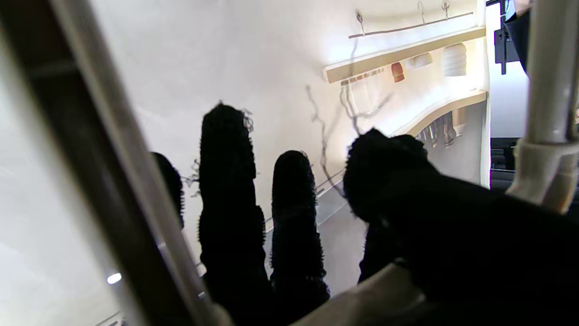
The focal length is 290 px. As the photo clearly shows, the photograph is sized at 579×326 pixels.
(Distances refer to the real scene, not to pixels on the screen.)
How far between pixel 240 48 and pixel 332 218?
29.9cm

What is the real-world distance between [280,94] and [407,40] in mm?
351

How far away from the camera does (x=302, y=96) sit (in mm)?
448

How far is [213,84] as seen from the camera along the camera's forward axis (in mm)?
354

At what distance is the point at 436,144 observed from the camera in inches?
29.76

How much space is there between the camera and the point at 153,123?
31.0 centimetres

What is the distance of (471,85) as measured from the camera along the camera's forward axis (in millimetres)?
804

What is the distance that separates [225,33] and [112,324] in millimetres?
351

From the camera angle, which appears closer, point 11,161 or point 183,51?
point 11,161

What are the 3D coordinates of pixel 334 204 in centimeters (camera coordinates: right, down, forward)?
(7.5, 7.0, 48.5)

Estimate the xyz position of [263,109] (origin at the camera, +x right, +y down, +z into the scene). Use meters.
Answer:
(-0.038, -0.074, 0.402)

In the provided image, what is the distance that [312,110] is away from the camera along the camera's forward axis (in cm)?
45.8

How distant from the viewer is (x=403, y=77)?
0.614 meters

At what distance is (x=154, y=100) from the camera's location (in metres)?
0.312

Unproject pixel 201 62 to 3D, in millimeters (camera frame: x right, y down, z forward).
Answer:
(-107, -121, 343)

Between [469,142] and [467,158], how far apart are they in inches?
1.89

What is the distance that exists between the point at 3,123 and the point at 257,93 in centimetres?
26.7

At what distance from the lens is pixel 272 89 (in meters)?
0.410

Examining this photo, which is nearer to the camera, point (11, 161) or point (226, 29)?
point (11, 161)

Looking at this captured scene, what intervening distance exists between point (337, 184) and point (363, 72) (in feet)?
0.688
